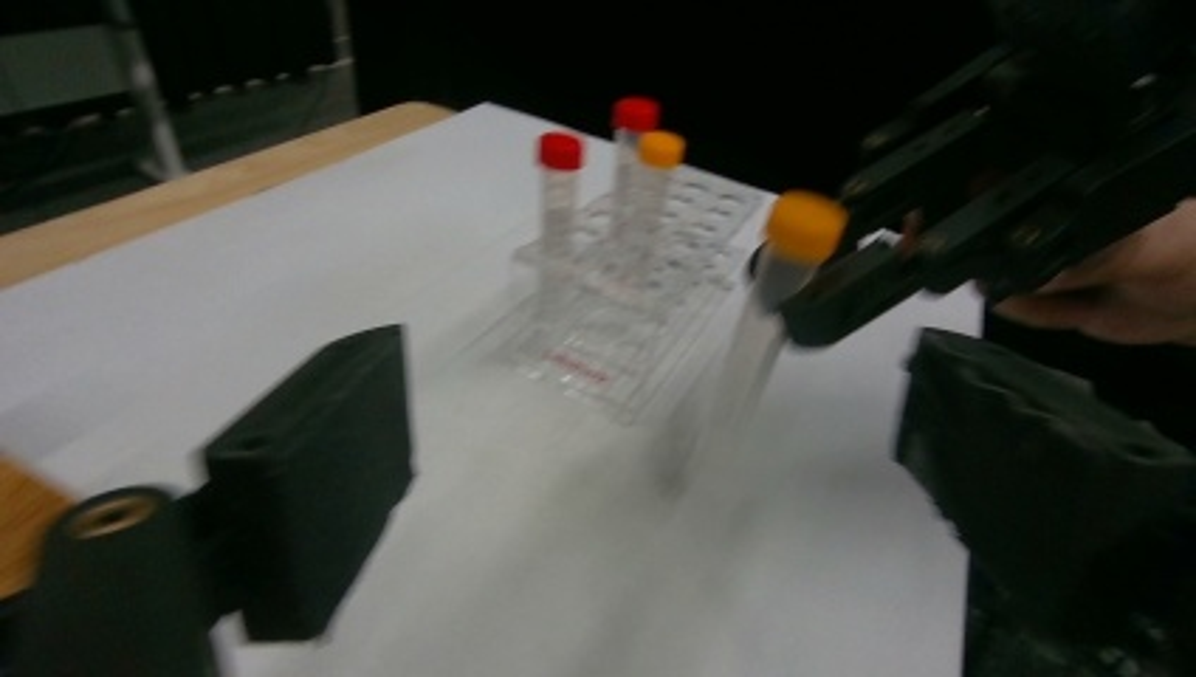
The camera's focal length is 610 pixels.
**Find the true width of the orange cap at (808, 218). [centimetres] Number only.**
2.0

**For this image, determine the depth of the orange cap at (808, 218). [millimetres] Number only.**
171

